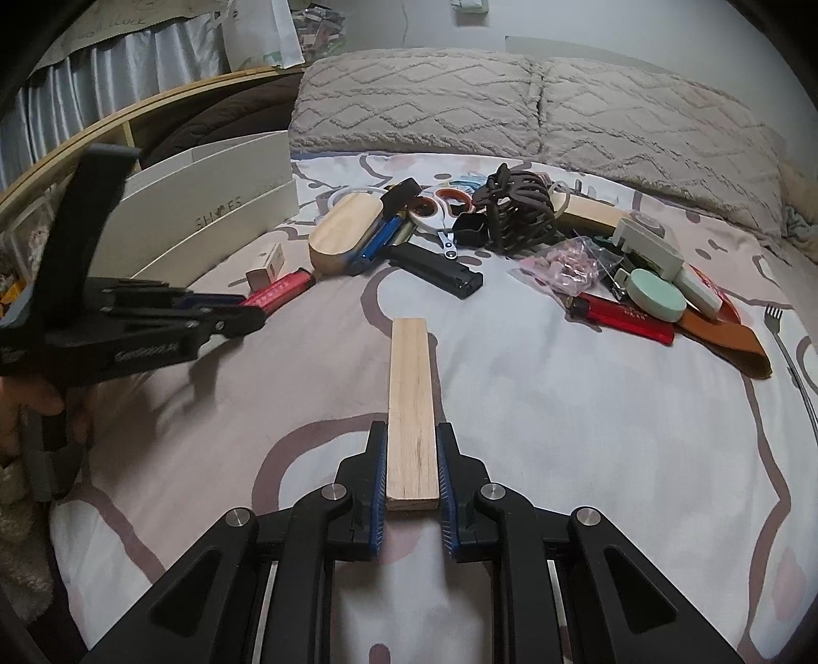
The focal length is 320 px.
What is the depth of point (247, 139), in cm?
31.9
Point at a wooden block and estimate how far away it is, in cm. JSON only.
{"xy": [413, 487], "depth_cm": 9.8}
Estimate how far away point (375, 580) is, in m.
0.085
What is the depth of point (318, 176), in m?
0.462
